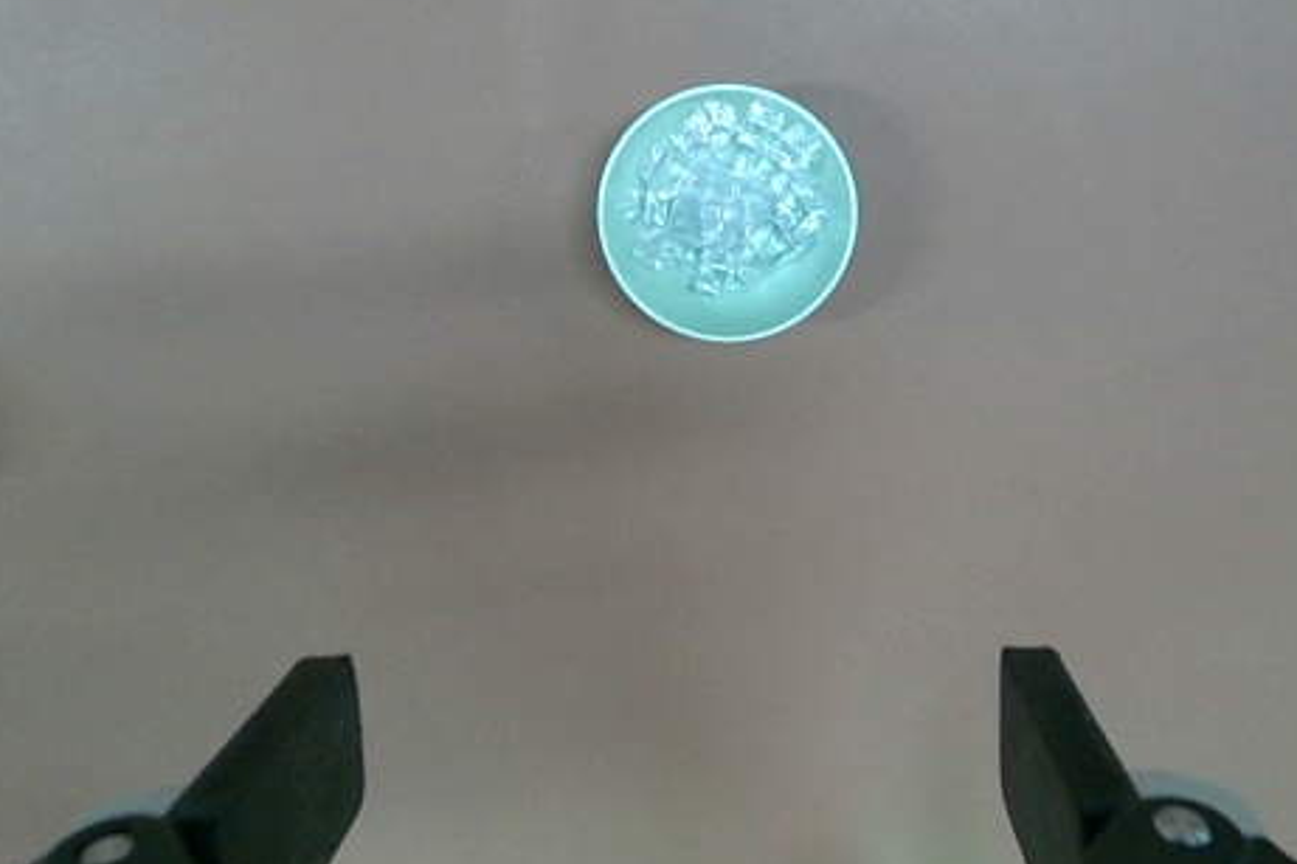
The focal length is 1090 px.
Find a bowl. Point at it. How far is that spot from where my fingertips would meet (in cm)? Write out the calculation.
Where the fingertips would meet: pixel (680, 671), depth ≈ 16.4 cm
Bowl: pixel (749, 313), depth ≈ 59.1 cm
Forward = object depth − fingertip depth = 59.1 − 16.4 = 42.7 cm
Right of the fingertips ≈ 0.9 cm
Down from the fingertips ≈ -3.9 cm
Total distance = √(forward² + right² + down²) = √(42.7² + 0.9² + (-3.9)²) = 42.9 cm
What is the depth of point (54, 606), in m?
0.668
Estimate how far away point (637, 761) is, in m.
0.679
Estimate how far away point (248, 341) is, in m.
0.633
